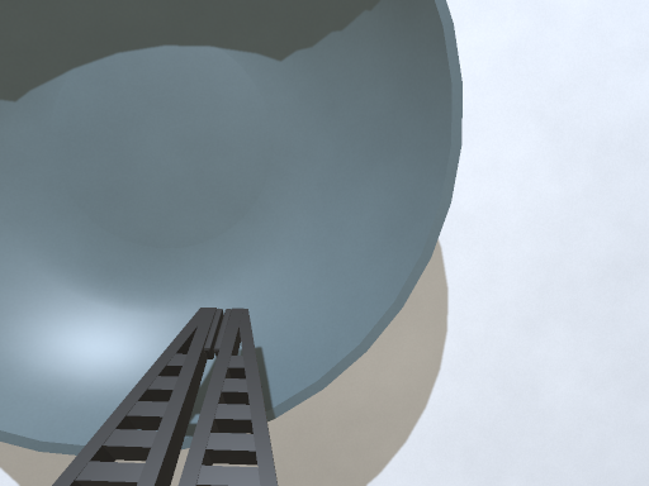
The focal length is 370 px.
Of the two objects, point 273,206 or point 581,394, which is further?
point 581,394

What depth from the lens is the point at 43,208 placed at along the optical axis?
129 millimetres

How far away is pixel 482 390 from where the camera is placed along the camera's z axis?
0.151 metres

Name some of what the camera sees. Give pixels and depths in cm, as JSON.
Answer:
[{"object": "bowl", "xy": [212, 190], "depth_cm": 13.3}]

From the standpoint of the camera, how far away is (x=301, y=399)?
0.103 metres

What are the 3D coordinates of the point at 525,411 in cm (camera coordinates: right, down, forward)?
(8.4, 7.0, 15.4)

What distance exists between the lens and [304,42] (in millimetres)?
126

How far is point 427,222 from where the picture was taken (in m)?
0.103

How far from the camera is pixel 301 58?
128mm

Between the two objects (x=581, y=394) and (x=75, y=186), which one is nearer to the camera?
(x=75, y=186)

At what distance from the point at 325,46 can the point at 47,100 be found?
97mm

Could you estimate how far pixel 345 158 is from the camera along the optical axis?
0.127 meters

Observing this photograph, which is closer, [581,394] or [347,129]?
[347,129]

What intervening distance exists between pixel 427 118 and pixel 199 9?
0.088 meters

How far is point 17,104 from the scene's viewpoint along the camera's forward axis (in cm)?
12.5

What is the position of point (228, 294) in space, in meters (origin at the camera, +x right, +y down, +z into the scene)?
(-0.034, 0.018, 0.131)

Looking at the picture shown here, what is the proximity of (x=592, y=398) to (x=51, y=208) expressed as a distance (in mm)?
224

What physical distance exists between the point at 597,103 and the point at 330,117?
10.8 cm
